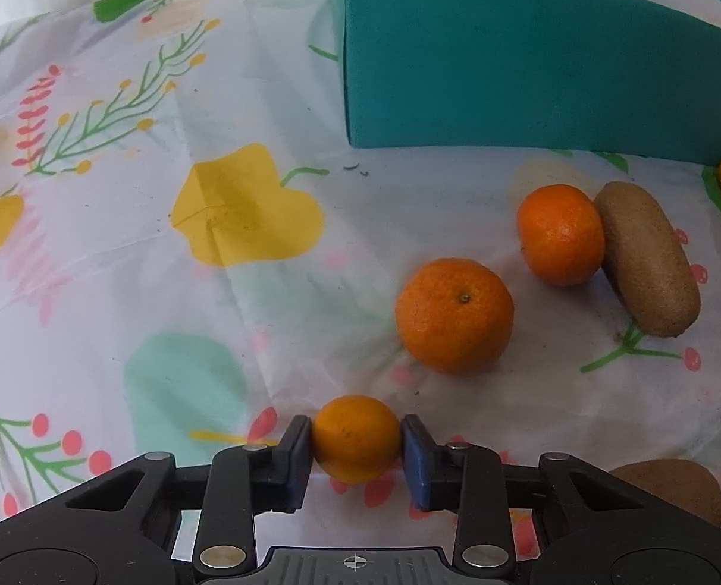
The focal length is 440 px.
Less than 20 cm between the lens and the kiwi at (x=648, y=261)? yes
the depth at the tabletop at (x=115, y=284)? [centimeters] The distance from the camera to the tabletop at (x=115, y=284) is 19.1 cm.
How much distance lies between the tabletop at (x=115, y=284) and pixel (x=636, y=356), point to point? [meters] A string stretched from the tabletop at (x=115, y=284) to pixel (x=636, y=356) would measure 0.249 m.
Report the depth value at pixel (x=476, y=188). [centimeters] Pixel (x=476, y=188) appears at a camera distance of 21.4 cm.
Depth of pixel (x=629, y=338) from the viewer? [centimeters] From where the picture was taken, pixel (x=629, y=338) is about 18.0 cm away.
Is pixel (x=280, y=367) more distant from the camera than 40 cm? no
